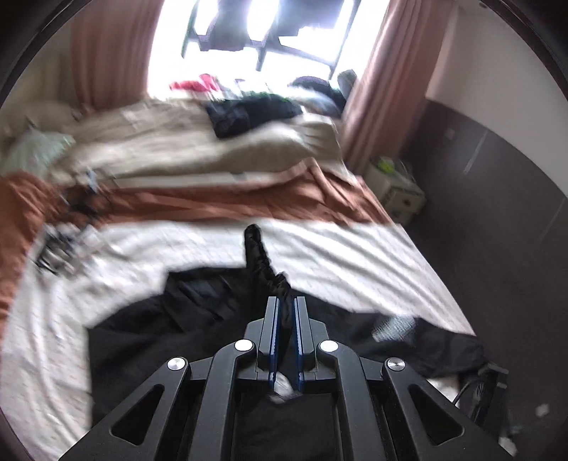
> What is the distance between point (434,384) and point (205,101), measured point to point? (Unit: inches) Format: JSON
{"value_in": 58.8}
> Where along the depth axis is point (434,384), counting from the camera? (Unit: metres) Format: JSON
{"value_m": 0.334}
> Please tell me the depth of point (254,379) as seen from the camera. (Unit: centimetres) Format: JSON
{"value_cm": 6.4}
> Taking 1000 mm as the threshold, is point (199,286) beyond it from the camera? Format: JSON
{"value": false}
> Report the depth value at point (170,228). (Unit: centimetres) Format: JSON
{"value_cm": 49.2}
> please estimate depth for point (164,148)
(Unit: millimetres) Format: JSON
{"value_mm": 660}
